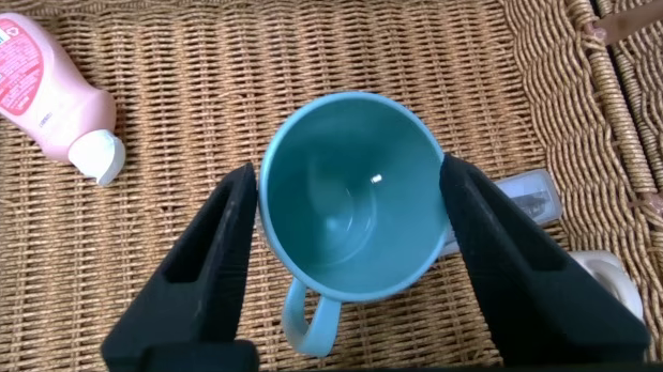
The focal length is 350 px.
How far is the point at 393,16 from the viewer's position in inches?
10.64

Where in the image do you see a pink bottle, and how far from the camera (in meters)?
[43, 93], 0.195 meters

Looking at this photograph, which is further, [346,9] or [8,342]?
[346,9]

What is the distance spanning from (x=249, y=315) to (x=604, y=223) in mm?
226

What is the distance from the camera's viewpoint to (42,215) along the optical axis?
21.1 cm

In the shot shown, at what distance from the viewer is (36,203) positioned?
21.2 centimetres

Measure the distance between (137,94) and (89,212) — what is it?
0.085 metres

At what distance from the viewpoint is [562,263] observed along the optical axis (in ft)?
0.262

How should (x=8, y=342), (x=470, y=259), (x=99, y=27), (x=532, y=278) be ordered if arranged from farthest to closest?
(x=99, y=27)
(x=8, y=342)
(x=470, y=259)
(x=532, y=278)

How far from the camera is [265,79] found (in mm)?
248

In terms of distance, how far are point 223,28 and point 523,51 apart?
226 millimetres

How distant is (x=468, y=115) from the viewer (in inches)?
10.27

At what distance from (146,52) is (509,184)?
26.9cm

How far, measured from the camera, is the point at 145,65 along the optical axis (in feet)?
0.782

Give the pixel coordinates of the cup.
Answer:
[352,200]

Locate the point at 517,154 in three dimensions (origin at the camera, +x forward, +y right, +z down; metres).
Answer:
(0.259, 0.137, -0.023)

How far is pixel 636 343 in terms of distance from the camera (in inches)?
2.49

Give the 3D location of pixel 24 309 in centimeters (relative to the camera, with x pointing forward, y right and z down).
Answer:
(20.0, -18.4, 7.4)
